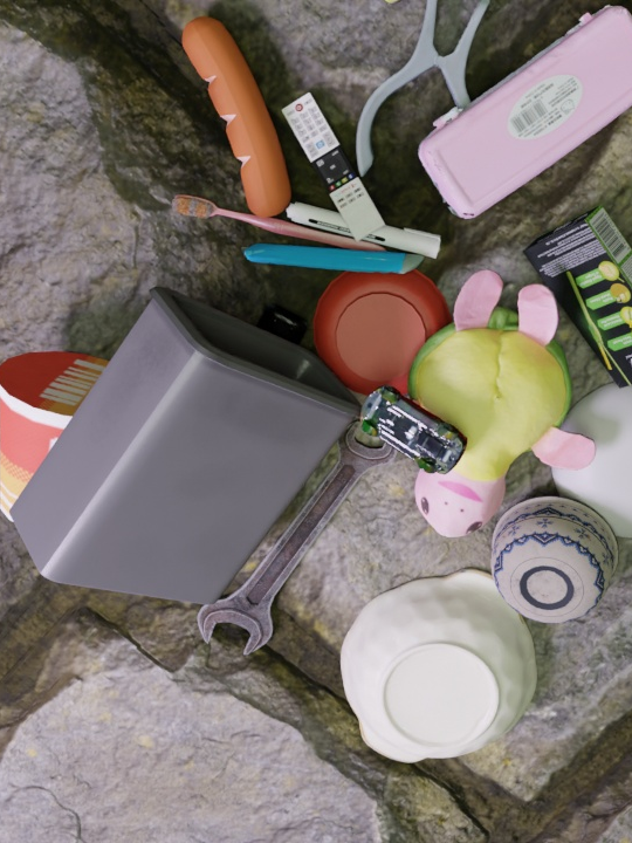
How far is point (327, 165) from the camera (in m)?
0.88
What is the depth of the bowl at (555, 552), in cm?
95.1
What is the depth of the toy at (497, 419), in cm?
91.5
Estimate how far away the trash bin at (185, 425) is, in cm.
86.5
